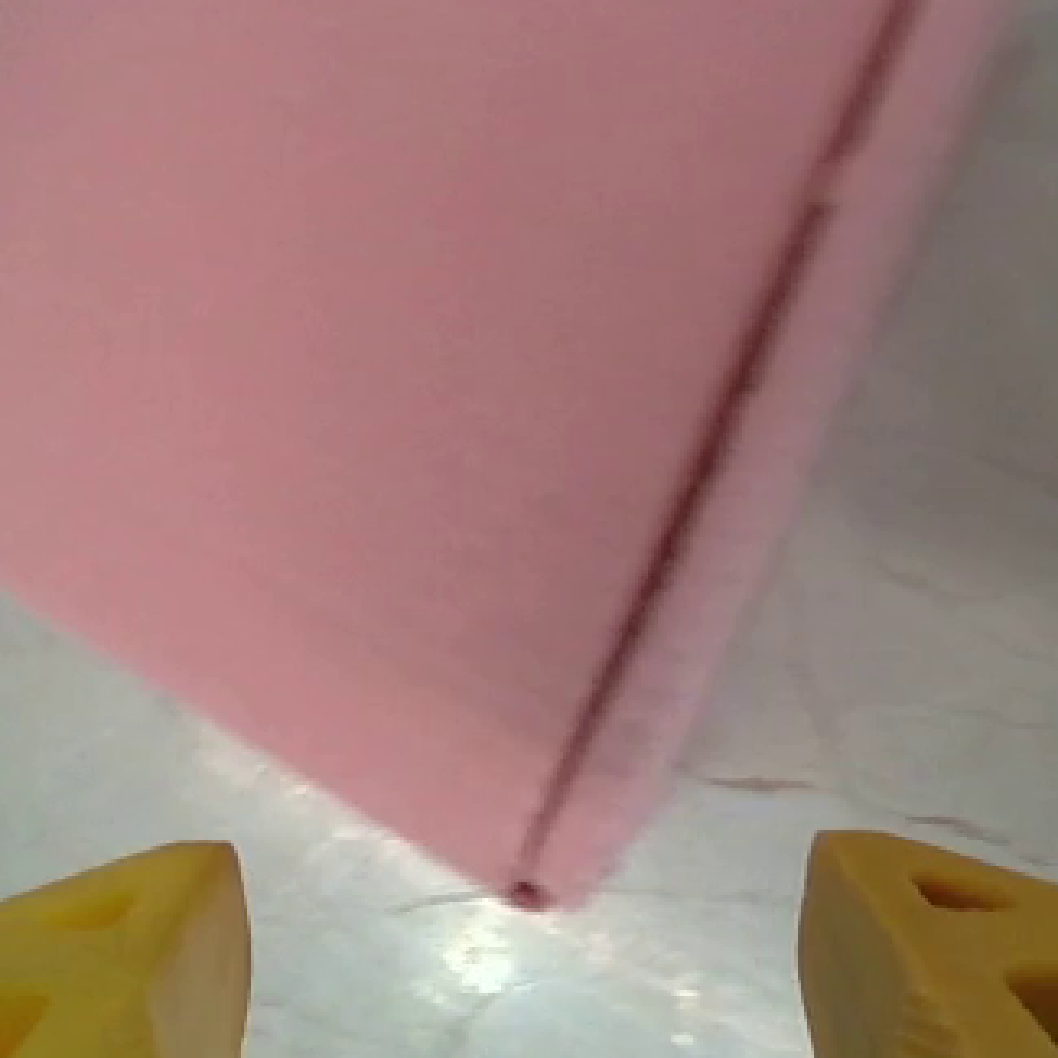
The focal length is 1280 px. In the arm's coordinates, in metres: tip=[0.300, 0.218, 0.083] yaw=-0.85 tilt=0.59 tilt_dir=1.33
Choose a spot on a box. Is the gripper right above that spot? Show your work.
Box: at (288, 327)
Going straight down, the gripper lands at: (637, 798)
Offset right in the picture ≈ -0.036 m
Offset up in the picture ≈ 0.047 m
Picture right, in the arm's axes = (cos(yaw), sin(yaw)) = (cos(-0.85), sin(-0.85)) = (0.660, -0.751)
Picture up, in the arm's axes = (-sin(yaw), cos(yaw)) = (0.751, 0.660)
Move = offset right × picture right + offset up × picture up = -0.036 × (0.660, -0.751) + 0.047 × (0.751, 0.660) = (0.012, 0.058) m
Target = tip + move = (0.300, 0.218) + (0.012, 0.058) = (0.312, 0.276) m
Length of the move = √(0.012² + 0.058²) = 0.059 m
Lined up (within 0.02 m)? 0.059 ≥ 0.02, so no
